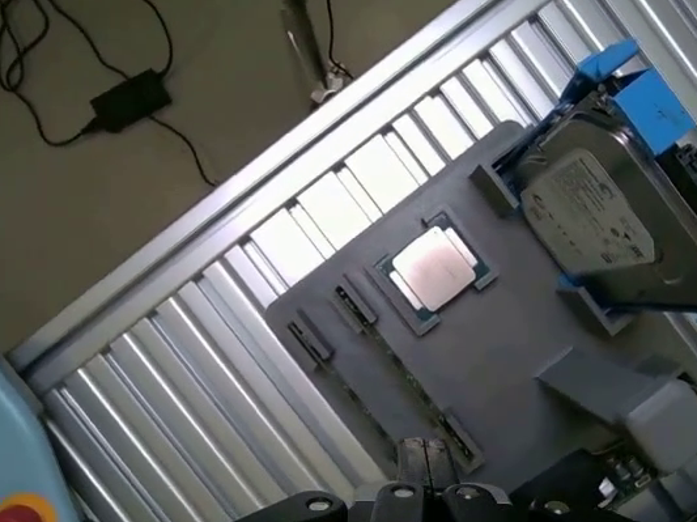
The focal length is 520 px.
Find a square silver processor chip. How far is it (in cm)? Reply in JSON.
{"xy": [432, 271], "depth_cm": 31.8}
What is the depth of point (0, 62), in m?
1.18
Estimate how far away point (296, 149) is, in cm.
33.6
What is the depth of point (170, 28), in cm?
116.2
